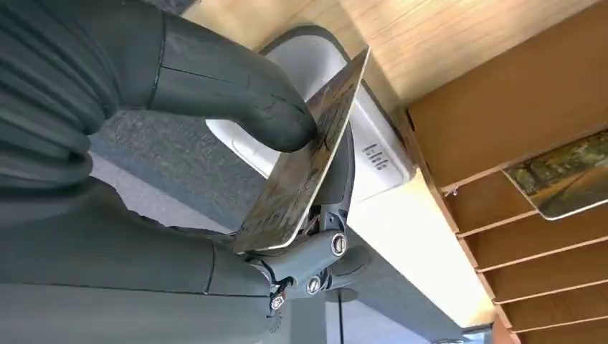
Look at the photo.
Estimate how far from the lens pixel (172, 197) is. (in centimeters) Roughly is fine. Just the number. 150
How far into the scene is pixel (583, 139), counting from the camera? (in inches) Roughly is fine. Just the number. 5
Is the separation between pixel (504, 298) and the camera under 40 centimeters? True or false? True
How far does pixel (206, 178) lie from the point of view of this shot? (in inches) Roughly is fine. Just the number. 55
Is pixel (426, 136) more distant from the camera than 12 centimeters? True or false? True
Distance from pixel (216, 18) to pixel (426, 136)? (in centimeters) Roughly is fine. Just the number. 13
